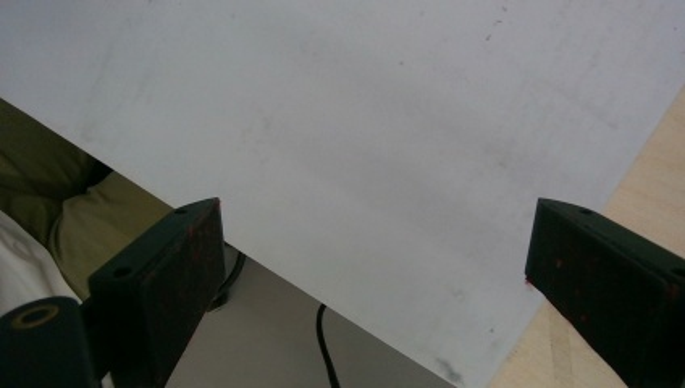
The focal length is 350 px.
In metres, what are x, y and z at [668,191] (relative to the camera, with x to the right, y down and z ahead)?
(0.219, -0.001, 0.234)

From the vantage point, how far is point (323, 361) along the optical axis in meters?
0.926

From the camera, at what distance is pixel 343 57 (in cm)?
25.6

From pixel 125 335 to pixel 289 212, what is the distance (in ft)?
0.662

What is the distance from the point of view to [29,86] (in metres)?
0.290

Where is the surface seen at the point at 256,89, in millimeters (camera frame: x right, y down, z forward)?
(-65, -78, 265)

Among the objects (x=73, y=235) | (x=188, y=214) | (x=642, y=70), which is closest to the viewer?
(x=188, y=214)

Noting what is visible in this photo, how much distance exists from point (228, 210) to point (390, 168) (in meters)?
0.126

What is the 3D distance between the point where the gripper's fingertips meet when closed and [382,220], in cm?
14.3

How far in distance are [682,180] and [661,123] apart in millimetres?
40

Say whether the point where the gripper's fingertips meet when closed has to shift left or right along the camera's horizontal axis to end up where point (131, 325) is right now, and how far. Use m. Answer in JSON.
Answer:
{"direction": "left", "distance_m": 0.045}

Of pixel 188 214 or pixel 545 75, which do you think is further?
pixel 545 75

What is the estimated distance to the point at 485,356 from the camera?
245mm

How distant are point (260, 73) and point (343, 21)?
7.2 centimetres

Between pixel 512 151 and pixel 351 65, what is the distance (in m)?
0.129

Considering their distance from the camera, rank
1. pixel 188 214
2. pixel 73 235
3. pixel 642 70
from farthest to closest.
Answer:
pixel 73 235 → pixel 642 70 → pixel 188 214

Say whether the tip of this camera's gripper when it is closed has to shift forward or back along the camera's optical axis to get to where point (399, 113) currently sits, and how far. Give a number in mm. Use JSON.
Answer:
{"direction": "forward", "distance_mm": 139}

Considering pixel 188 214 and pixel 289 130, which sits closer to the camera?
pixel 188 214

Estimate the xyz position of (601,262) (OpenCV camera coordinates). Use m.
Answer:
(0.053, 0.014, 0.071)

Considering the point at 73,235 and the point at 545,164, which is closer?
the point at 545,164

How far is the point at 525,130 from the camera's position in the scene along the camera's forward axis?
0.792 ft

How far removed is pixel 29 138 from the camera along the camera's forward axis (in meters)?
0.427

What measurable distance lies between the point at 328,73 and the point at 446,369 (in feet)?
0.751

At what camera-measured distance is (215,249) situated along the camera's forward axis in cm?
9.0

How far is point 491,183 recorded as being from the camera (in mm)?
244

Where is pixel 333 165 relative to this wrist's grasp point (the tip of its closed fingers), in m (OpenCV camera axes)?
(-0.015, -0.027, 0.145)

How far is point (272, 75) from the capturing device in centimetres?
26.3
